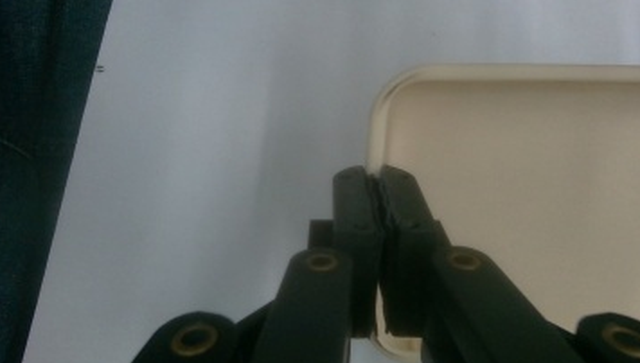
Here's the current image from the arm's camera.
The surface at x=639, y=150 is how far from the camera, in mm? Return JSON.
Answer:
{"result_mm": 130}
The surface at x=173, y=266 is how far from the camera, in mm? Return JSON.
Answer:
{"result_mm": 153}
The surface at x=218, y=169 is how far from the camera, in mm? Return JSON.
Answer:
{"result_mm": 161}
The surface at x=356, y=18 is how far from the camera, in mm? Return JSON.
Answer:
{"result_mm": 183}
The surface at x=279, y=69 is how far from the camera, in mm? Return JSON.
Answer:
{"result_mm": 172}
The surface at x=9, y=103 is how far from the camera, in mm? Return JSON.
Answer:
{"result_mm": 199}
